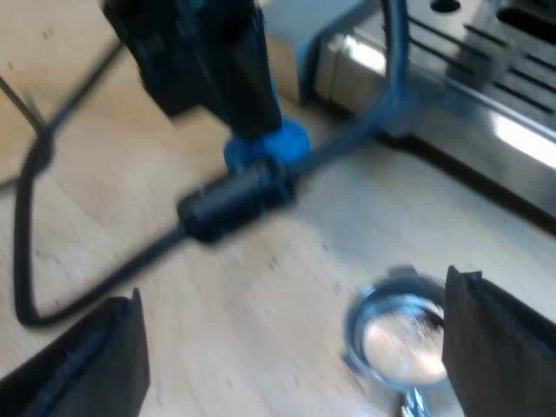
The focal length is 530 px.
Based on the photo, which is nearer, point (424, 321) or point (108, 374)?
point (108, 374)

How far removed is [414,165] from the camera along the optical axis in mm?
341

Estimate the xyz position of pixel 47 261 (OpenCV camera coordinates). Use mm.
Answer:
(-143, 26, 321)

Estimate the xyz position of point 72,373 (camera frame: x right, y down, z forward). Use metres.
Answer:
(-0.030, 0.022, 0.075)

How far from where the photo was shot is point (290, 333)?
28.1 cm

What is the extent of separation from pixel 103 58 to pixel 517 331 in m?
0.421

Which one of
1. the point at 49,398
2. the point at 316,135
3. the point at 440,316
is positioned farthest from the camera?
the point at 316,135

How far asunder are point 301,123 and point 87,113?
16.1cm

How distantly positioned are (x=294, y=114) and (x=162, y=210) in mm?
115

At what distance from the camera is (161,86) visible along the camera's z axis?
0.218 m

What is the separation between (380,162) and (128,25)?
0.191 meters

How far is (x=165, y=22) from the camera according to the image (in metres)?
0.199

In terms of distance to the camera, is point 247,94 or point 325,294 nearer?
point 247,94

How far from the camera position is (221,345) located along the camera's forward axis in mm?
280

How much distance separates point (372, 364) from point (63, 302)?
0.573 ft

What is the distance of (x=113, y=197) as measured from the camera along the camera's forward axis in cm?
34.6

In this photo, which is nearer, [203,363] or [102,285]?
[203,363]

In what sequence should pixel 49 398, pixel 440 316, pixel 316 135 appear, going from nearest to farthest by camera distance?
pixel 49 398 < pixel 440 316 < pixel 316 135

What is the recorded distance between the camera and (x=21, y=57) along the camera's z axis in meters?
0.443

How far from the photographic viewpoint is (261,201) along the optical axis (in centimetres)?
23.4

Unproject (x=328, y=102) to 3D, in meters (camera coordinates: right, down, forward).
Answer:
(0.030, -0.082, 0.375)

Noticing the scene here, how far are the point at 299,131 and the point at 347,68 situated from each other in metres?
0.065

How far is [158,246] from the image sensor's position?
0.320 m
